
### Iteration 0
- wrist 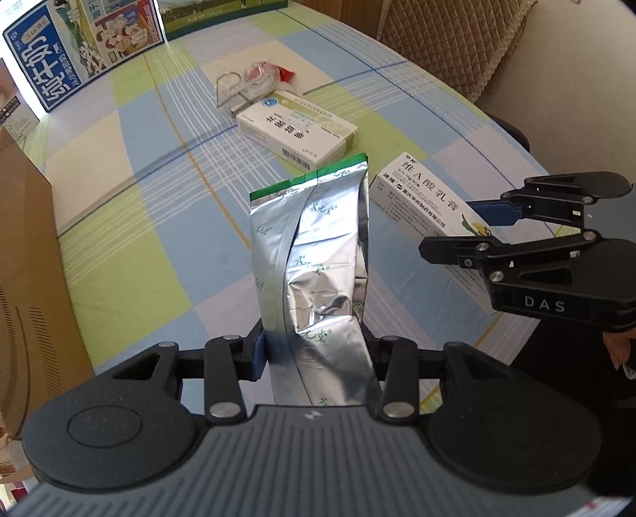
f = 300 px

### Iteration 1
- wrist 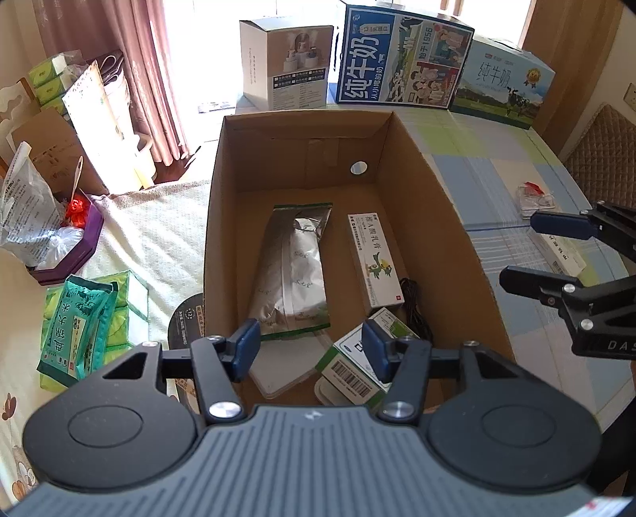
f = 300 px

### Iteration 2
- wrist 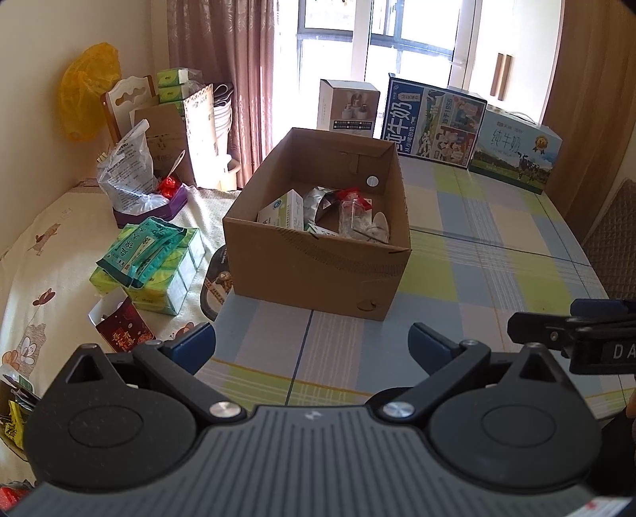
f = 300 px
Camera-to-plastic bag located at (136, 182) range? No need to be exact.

About 973 mm.

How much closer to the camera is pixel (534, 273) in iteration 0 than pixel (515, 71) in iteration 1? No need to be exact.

367 mm.

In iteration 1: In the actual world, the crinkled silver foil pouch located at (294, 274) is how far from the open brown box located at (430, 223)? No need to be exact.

About 147 mm.

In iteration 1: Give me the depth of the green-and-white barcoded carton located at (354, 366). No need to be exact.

About 207 mm.

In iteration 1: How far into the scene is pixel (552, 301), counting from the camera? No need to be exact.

About 120 mm.

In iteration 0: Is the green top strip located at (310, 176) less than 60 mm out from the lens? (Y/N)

N.

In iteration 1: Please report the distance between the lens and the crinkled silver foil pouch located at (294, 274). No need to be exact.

About 278 mm.

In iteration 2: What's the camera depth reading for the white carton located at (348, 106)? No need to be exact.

About 694 mm.

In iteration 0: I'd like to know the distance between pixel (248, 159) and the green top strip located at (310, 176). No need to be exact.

About 180 mm.

